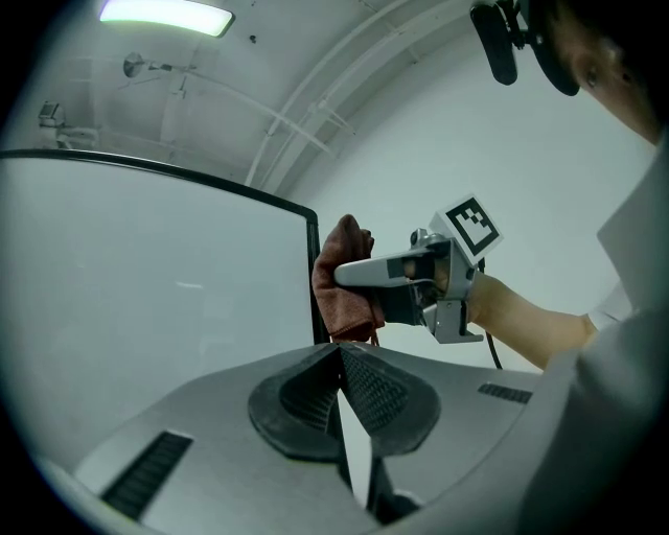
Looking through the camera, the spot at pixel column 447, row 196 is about 56 cm away.
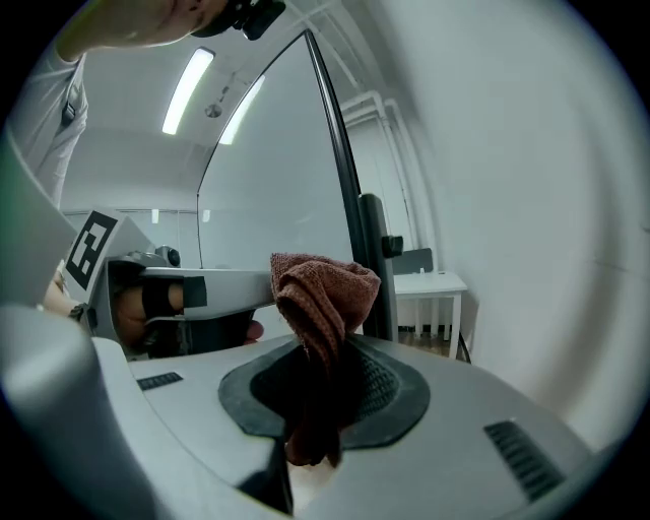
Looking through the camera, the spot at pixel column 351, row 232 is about 17 cm away.
